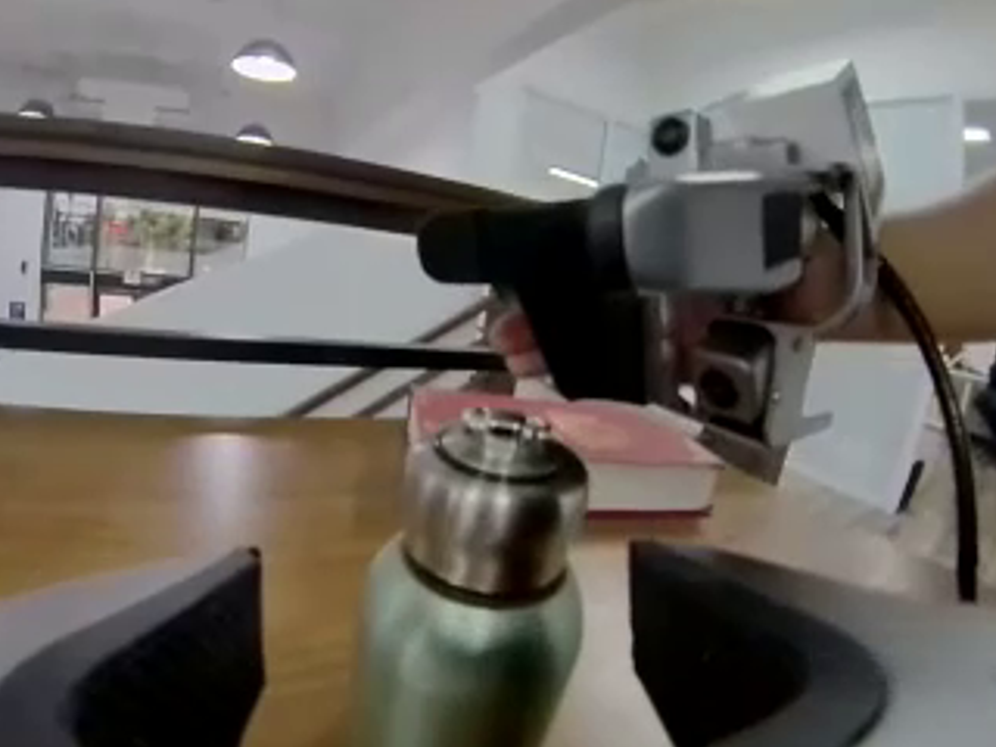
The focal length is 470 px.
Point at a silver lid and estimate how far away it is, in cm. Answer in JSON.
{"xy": [490, 496], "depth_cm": 11.0}
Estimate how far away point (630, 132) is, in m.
3.855
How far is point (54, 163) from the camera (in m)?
0.382
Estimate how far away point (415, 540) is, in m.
0.121
